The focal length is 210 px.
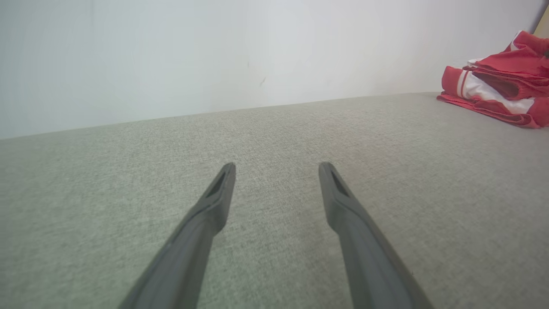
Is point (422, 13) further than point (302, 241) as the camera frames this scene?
Yes

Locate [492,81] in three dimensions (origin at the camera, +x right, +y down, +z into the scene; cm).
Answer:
(36.3, -13.7, 32.6)

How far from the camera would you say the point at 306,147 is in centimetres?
18.7

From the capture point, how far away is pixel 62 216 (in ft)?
0.371

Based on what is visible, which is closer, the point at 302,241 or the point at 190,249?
the point at 190,249

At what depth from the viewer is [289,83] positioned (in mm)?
483

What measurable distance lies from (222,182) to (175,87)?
37.1 cm

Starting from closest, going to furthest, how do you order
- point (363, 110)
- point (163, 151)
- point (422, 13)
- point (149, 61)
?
point (163, 151), point (363, 110), point (149, 61), point (422, 13)

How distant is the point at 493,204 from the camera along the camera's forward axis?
14.1cm

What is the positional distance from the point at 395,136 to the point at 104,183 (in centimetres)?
26.0

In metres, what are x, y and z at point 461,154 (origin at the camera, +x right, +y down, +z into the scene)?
(0.182, -0.009, 0.196)

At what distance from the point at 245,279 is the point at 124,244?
64 millimetres

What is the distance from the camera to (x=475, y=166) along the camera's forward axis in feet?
0.586

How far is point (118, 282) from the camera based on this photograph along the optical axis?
0.286ft

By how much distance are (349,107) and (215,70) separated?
0.265 meters

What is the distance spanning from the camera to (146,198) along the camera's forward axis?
5.01 inches

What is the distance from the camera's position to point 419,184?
152 mm

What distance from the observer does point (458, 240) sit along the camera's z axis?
0.116 metres

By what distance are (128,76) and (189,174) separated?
31.8 cm

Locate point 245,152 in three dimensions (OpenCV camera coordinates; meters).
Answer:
(-0.025, -0.010, 0.176)

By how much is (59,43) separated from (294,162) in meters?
0.401

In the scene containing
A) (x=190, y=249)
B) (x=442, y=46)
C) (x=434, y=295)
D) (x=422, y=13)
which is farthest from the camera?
(x=442, y=46)

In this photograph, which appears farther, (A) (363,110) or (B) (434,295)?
(A) (363,110)
